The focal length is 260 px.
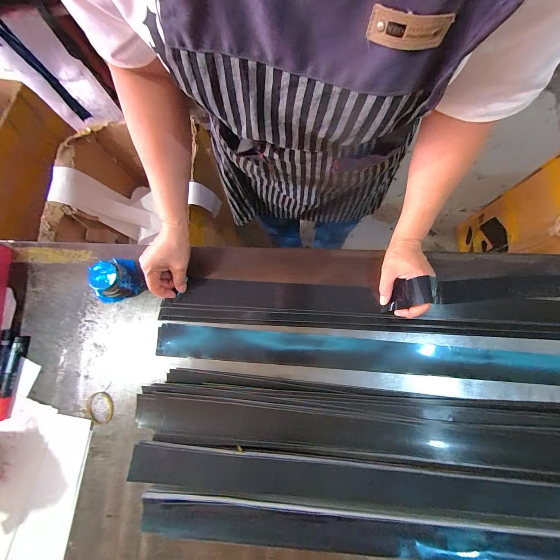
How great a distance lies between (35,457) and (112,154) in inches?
40.13

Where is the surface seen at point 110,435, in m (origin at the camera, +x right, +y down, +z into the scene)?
(-0.275, 0.253, 0.416)

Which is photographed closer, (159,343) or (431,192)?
(431,192)

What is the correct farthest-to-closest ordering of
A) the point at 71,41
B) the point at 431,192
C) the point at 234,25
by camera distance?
the point at 71,41 > the point at 431,192 > the point at 234,25

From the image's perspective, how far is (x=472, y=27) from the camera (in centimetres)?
17.5

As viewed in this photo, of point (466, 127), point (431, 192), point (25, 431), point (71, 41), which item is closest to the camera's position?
point (466, 127)

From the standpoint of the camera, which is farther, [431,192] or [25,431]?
[25,431]

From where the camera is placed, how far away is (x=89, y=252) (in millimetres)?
487

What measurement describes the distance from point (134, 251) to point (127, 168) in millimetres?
809

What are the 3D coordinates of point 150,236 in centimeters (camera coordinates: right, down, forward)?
(-54.3, -18.0, 109.2)

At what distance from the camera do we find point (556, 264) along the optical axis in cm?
44.3

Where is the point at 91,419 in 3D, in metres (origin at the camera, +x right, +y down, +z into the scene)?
(-0.308, 0.229, 0.422)

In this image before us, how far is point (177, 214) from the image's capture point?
40.1 centimetres

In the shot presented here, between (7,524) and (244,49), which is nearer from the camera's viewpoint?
(244,49)

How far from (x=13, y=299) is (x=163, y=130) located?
0.428m

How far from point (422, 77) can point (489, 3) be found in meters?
0.052

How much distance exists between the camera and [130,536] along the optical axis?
15.01 inches

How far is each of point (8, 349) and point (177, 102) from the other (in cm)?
49.5

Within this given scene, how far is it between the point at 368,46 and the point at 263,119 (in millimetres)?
120

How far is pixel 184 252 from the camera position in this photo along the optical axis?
1.353 feet

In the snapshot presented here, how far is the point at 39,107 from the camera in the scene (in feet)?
3.119

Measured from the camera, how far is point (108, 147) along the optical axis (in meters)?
1.007

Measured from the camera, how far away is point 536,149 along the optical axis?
1298 mm
